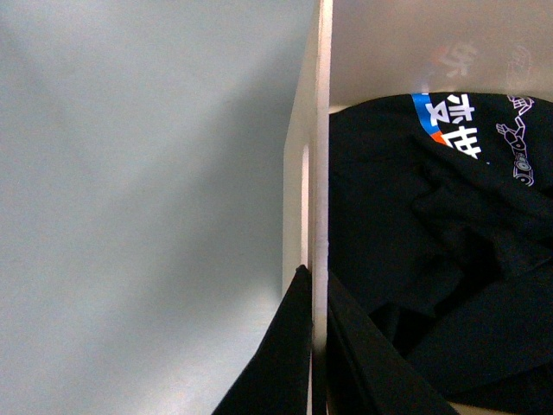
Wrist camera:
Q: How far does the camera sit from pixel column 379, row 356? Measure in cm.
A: roughly 7 centimetres
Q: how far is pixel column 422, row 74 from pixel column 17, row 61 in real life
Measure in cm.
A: roughly 39 centimetres
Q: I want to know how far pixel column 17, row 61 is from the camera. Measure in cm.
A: roughly 35 centimetres
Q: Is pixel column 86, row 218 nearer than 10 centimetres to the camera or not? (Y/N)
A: N
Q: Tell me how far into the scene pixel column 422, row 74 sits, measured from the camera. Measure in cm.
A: roughly 26 centimetres
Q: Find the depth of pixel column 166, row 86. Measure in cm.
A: roughly 36 centimetres
